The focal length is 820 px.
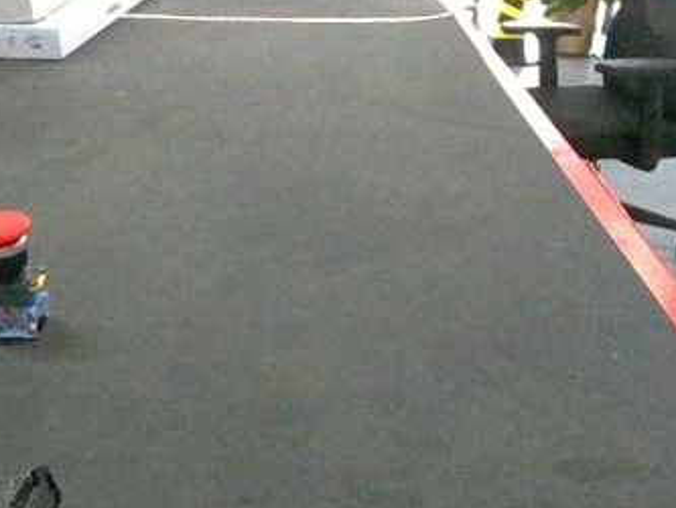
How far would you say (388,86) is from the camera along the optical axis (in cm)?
108.1

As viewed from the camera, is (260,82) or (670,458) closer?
(670,458)

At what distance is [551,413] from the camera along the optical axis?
1.544 ft

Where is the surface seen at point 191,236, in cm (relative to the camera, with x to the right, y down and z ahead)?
(-11.9, -1.4, 66.8)

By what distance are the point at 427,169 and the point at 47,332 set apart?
16.99 inches

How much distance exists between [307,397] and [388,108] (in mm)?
593

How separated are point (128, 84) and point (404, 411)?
74.1 cm

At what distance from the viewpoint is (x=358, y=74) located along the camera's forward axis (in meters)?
1.128

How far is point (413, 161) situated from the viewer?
0.849 metres

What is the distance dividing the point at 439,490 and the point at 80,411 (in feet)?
0.669

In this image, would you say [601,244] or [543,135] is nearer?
[601,244]

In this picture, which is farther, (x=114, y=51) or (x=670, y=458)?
(x=114, y=51)

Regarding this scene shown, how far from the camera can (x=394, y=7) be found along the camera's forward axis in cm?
155.9

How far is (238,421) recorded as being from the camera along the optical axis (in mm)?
450

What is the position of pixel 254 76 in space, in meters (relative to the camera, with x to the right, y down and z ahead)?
(-0.112, -0.235, 1.108)

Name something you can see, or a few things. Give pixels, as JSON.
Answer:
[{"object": "office chair", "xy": [658, 37]}]

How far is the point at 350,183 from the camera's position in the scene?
2.578 feet

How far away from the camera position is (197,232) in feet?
2.221
